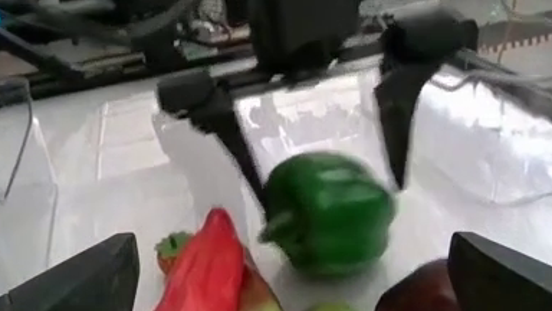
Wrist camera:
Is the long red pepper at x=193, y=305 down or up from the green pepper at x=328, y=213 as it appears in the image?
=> down
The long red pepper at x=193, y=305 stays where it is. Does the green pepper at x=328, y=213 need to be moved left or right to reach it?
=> left
